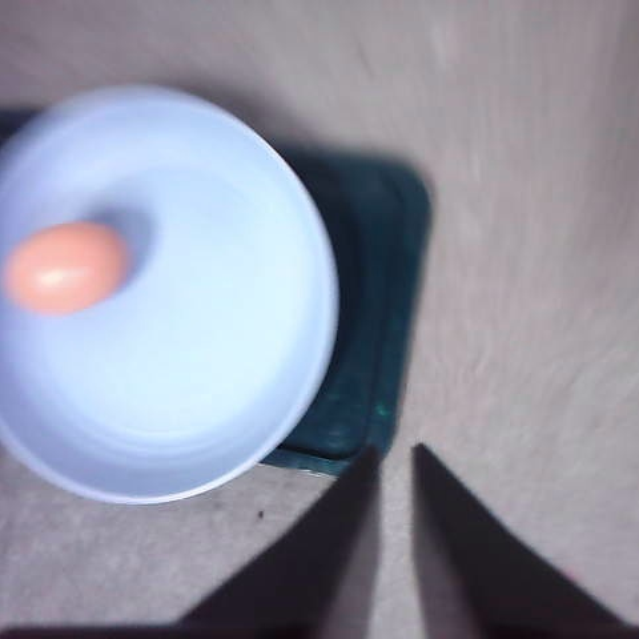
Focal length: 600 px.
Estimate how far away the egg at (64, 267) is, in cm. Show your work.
Actual size ≈ 3.9 cm
Opposite edges: (51, 226), (78, 309)
Size in pixels = √((78 − 51)² + (309 − 226)²) = 87 px
Depth = focal length × actual size / size in pixels = 600 × 3.9 / 87 = 26.9 cm
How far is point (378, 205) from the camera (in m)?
0.299
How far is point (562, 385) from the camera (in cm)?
29.1
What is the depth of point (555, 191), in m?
0.291
